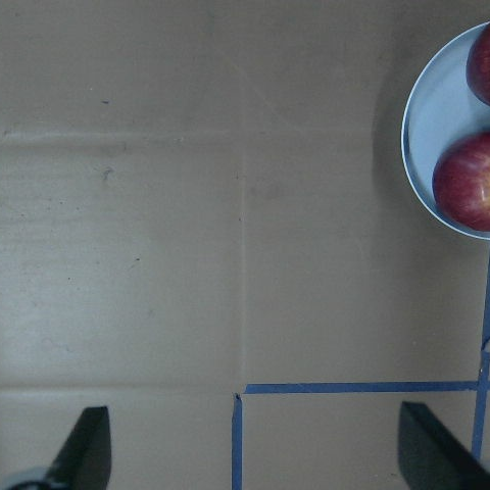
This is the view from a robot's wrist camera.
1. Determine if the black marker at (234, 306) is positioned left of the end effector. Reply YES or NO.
This image doesn't seem to have a black marker in it.
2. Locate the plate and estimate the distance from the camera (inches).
(429, 123), 16.1 inches
